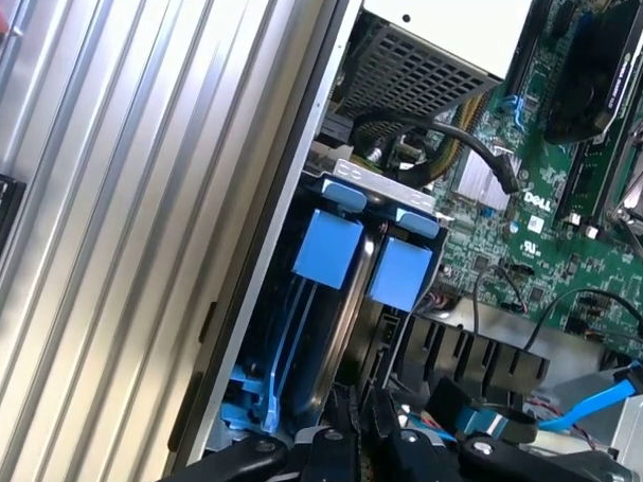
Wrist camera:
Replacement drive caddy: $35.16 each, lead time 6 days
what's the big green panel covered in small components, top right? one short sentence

It's a computer motherboard.

The spot at pixel (628, 234) — depth (inches)? Leave out the unit.

12.9

does the spot at pixel (561, 195) sit further than 20 inches away from the lens
Reply YES or NO.

NO

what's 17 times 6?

It's 102

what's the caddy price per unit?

$35.16 each

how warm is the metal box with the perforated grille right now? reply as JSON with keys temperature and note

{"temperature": null, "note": "can't tell temperature from a photo"}

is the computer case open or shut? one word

Open

